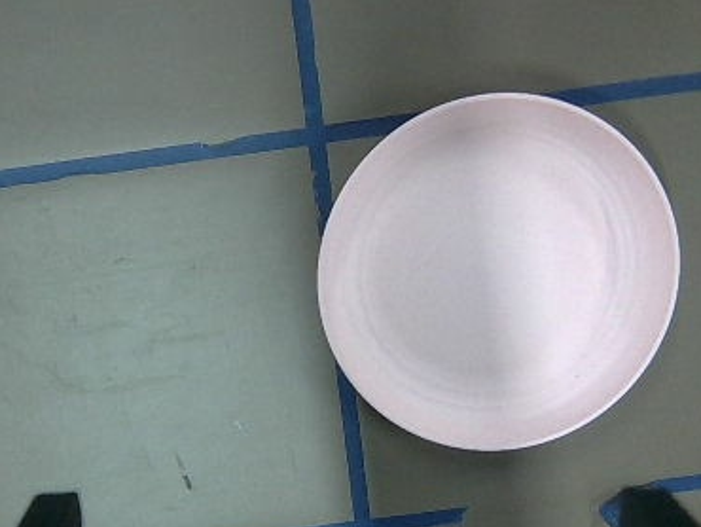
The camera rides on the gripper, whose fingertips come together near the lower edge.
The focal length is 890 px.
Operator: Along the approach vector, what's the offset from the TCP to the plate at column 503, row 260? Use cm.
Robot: approx. 35.4 cm
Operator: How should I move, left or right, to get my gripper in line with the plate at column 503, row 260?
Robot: right
